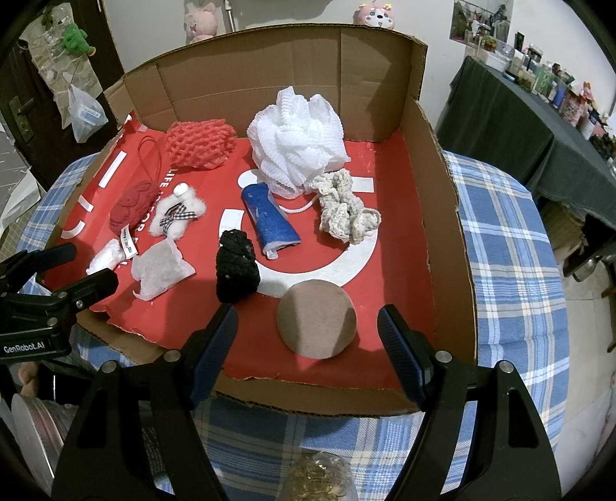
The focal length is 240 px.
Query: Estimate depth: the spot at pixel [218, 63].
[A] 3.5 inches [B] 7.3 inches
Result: B
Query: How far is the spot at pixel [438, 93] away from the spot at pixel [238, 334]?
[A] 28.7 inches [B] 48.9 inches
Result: B
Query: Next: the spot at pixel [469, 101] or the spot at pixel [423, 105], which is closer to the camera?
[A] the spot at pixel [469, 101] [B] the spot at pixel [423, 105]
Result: A
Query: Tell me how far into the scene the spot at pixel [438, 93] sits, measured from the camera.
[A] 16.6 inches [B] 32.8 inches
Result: B
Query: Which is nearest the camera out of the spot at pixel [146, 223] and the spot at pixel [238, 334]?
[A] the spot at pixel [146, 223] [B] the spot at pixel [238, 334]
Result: B
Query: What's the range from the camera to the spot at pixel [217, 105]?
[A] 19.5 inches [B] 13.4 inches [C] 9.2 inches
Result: C
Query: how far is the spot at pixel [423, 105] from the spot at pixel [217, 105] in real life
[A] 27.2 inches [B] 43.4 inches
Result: B
